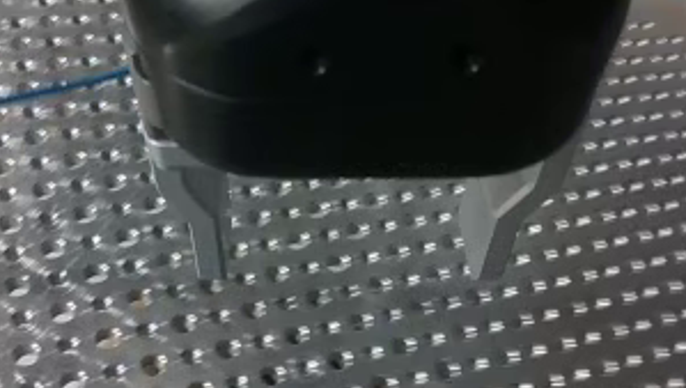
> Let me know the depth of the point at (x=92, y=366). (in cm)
Estimated at 24.5cm.
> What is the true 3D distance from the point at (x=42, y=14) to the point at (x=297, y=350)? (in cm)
The distance is about 20.7cm.
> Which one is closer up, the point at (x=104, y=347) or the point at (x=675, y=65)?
the point at (x=104, y=347)
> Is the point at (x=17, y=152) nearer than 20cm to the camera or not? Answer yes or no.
No.
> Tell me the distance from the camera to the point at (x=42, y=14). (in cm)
33.7cm.
